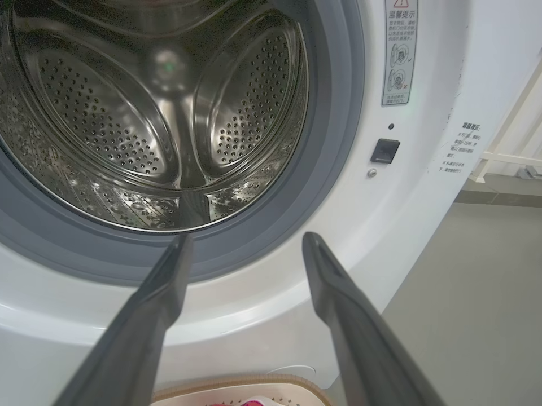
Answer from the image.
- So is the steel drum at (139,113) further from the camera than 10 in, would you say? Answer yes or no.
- yes
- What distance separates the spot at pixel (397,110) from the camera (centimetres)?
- 23.4 cm
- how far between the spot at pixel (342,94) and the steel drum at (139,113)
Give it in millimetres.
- 416 mm
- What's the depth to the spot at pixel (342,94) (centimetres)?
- 21.2 cm
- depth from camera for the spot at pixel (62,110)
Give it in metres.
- 0.432 m
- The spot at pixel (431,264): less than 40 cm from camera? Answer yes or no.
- no
